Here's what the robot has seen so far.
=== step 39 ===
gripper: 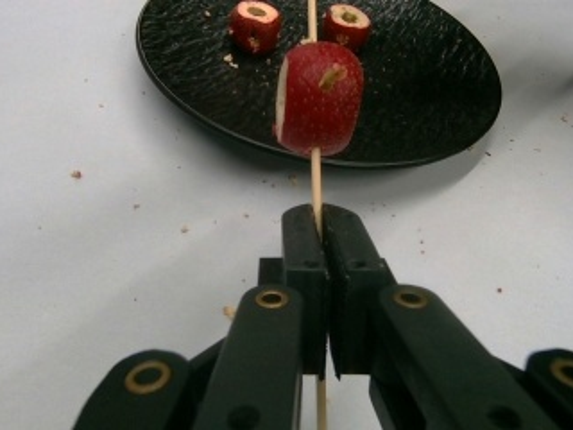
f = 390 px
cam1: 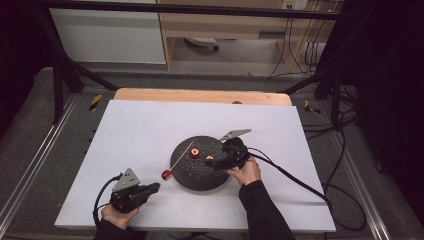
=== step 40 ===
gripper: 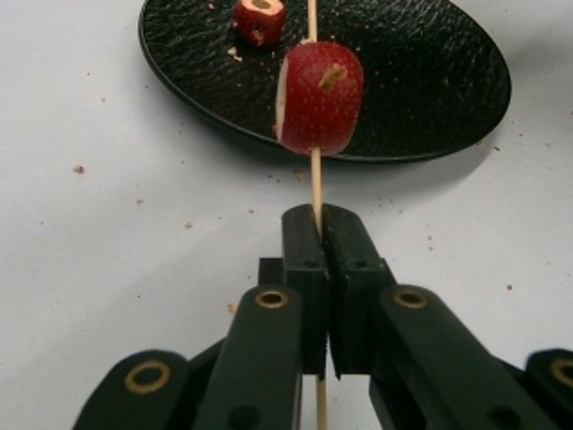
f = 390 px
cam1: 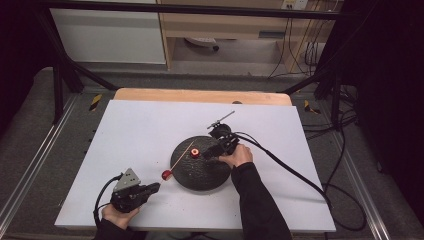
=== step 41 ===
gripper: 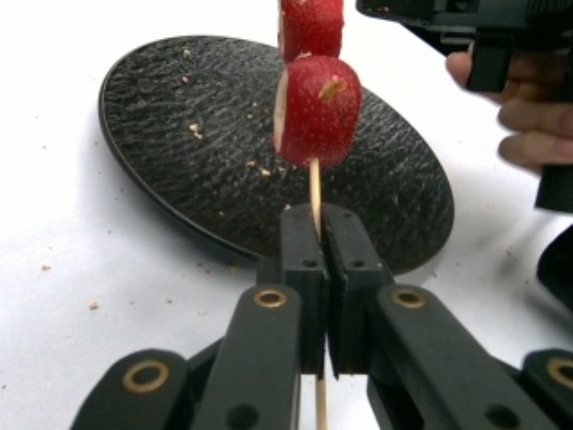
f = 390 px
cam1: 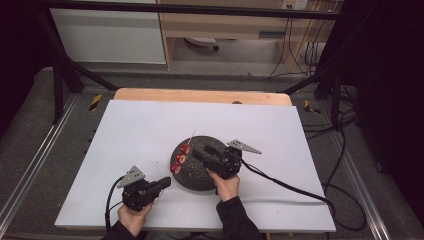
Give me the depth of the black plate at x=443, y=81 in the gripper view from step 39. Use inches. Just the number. 9.1
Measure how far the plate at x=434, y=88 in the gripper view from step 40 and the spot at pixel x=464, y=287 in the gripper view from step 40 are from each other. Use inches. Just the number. 4.7
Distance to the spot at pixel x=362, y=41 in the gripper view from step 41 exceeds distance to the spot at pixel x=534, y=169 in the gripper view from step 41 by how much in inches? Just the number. 9.8
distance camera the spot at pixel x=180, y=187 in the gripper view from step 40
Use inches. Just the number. 6.6
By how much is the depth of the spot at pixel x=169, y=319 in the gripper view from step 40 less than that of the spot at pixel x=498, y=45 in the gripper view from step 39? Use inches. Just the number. 6.6
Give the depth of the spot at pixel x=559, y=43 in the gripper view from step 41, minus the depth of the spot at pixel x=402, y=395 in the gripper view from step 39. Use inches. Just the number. 5.0
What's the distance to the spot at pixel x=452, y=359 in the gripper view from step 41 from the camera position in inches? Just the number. 2.2
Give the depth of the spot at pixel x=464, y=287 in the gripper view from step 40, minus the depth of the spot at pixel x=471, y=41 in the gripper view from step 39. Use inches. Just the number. -3.6
